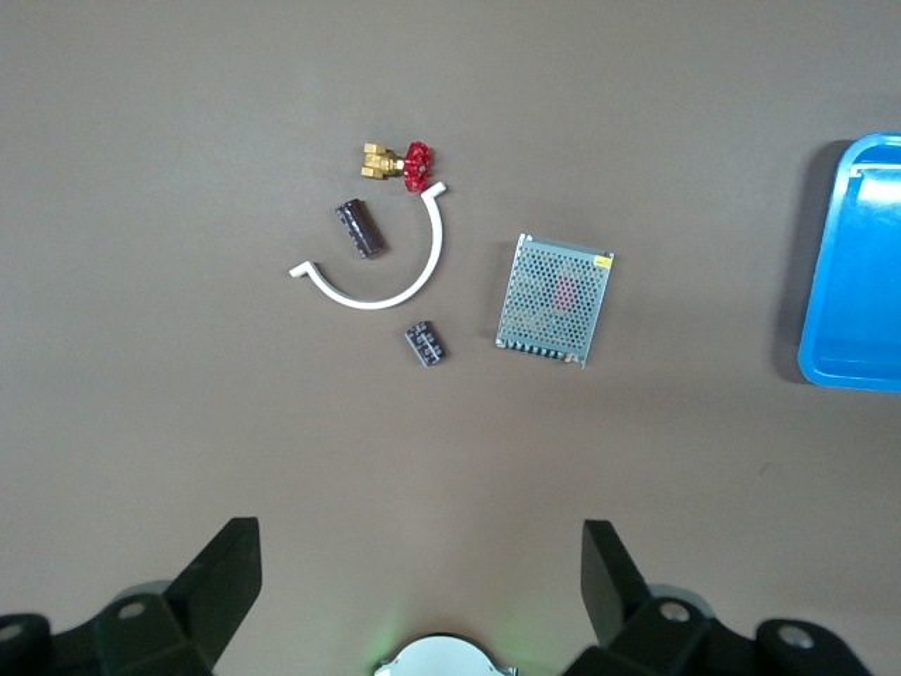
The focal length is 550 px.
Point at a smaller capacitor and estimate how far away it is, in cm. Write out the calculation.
Location: (425, 344)
Edges: (415, 325), (437, 363)
Span in pixels = sqrt((437 - 415)**2 + (363 - 325)**2) = 44 px
True span ~ 5.0 cm
Depth = focal length * true span / span in pixels = 550 * 5.0 / 44 = 62.5 cm
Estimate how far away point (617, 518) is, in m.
0.673
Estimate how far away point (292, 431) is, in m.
0.677
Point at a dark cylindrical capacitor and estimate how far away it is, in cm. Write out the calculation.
Location: (361, 230)
Edges: (346, 201), (376, 256)
Span in pixels = sqrt((376 - 346)**2 + (256 - 201)**2) = 63 px
True span ~ 6.6 cm
Depth = focal length * true span / span in pixels = 550 * 6.6 / 63 = 57.6 cm
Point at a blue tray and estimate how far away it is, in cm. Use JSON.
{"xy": [845, 280], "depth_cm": 59.5}
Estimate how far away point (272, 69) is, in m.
0.591
